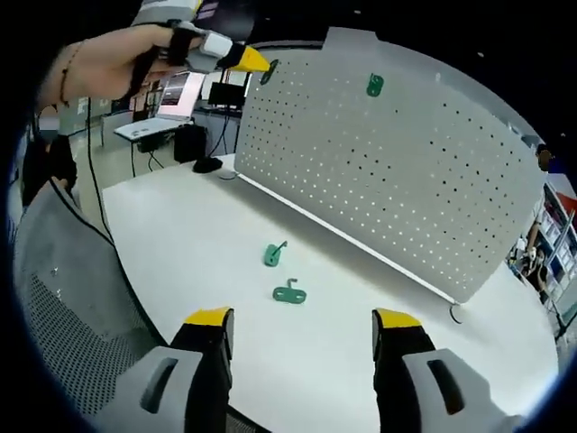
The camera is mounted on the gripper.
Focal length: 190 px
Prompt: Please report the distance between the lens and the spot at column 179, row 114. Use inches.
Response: 22.0 in

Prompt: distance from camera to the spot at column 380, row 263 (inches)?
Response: 14.4 in

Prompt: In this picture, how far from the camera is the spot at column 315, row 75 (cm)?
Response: 30.7 cm

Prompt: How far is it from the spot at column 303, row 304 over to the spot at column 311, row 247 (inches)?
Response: 5.0 in

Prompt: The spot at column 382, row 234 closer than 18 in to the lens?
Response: yes

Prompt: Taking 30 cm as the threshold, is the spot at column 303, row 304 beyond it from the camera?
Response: no

